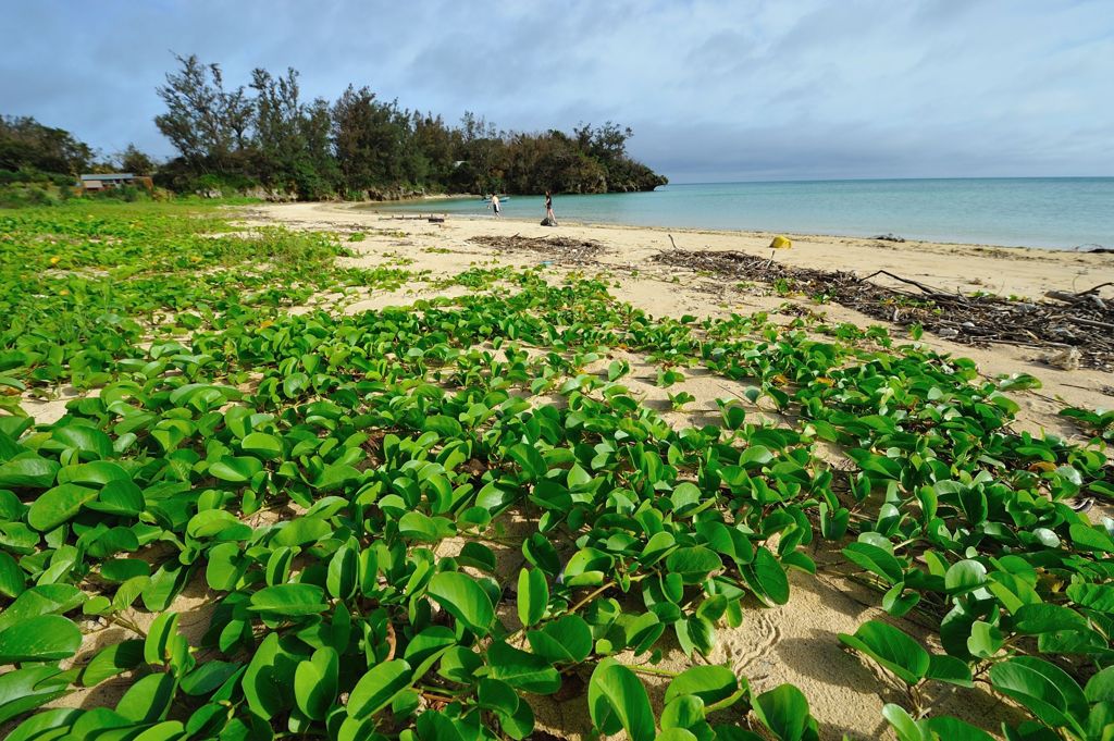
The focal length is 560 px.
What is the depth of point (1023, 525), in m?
0.52
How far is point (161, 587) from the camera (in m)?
0.46
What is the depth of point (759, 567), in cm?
47.2
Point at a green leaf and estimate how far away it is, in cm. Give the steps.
Pixel: (1042, 691)
Endpoints: (994, 664), (1085, 718)
Size in the image = sqrt((1085 - 994)^2 + (718 - 664)^2) = 106 px
Physical size ≈ 7.5 cm
Distance from the camera = focal length * physical size / size in the image = 560 * 7.5 / 106 = 39.6 cm
